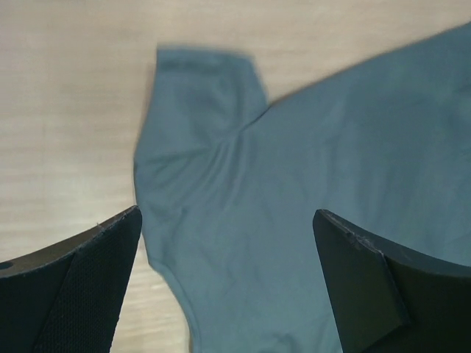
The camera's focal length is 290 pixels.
Q1. How far sideways must you move the gripper to be aligned with the grey t-shirt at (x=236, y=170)?
A1. Right 5 mm.

Q2. Ignoring left-right and up-down, how far ahead of the fingers along the approach axis is the grey t-shirt?
A2. Around 169 mm.

